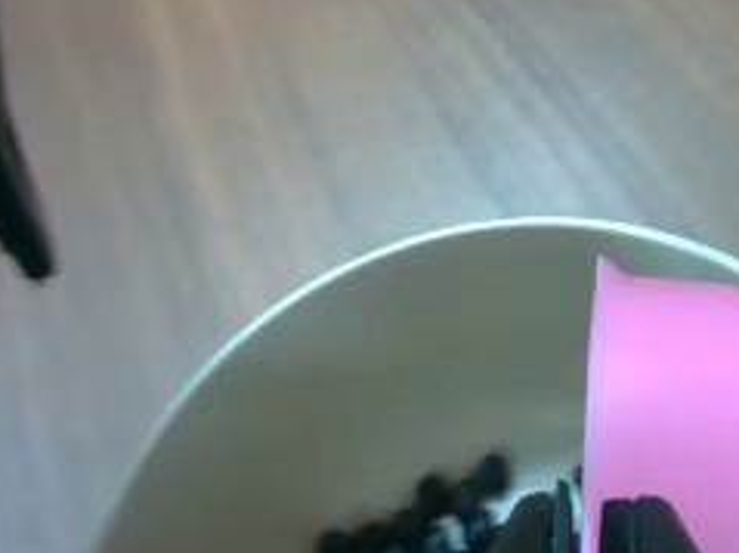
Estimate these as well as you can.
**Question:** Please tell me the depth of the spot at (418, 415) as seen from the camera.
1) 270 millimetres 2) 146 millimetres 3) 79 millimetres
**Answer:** 1) 270 millimetres

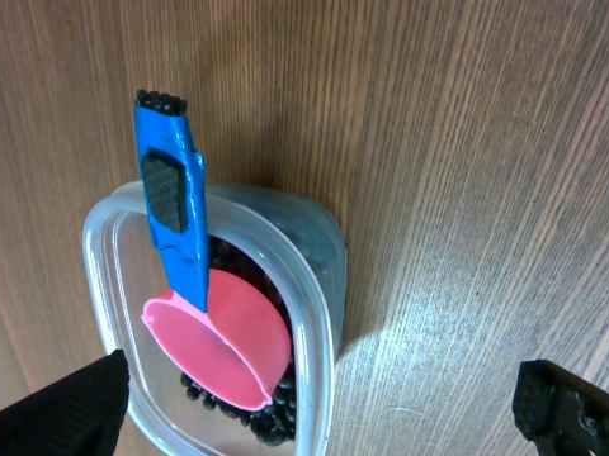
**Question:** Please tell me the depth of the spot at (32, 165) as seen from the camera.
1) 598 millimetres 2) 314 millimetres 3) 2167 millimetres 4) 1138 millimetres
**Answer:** 2) 314 millimetres

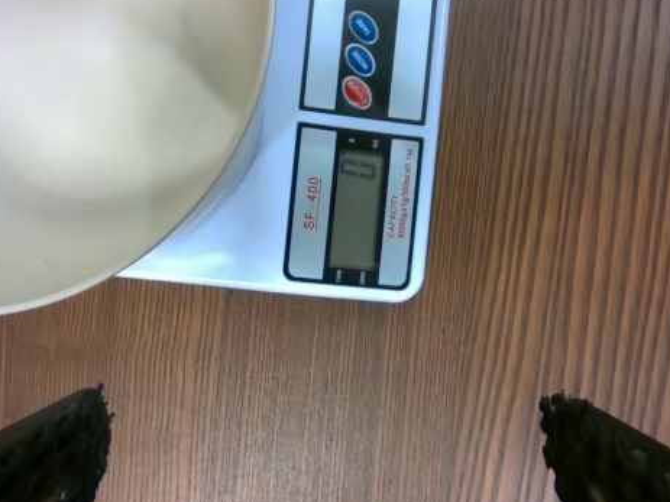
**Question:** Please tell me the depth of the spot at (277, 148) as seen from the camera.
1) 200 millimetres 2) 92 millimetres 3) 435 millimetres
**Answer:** 1) 200 millimetres

